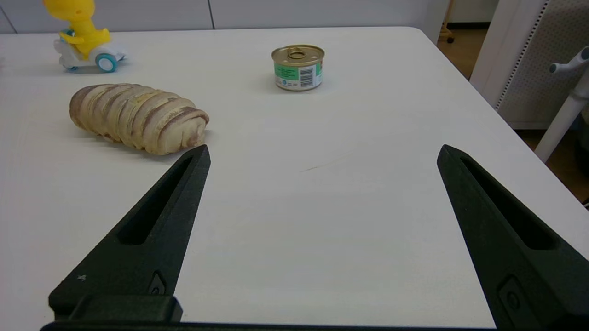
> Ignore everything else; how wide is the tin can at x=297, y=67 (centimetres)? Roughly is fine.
about 6 centimetres
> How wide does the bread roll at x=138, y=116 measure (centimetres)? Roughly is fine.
about 7 centimetres
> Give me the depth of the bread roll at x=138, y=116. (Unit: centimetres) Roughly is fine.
about 30 centimetres
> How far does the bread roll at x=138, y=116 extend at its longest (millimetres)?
about 149 millimetres
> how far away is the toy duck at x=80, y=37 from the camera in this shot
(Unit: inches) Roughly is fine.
about 17 inches
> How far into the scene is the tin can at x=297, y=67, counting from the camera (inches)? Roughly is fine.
about 15 inches
